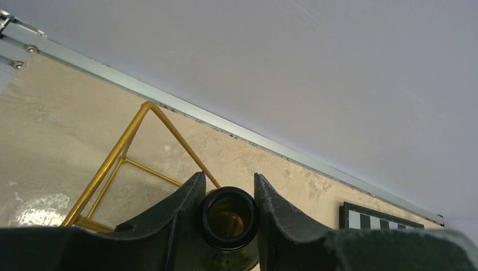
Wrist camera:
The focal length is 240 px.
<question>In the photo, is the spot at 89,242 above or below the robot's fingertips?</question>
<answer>below</answer>
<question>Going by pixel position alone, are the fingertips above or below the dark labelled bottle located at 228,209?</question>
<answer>above</answer>
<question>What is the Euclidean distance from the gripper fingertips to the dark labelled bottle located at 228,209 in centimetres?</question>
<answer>2.4</answer>
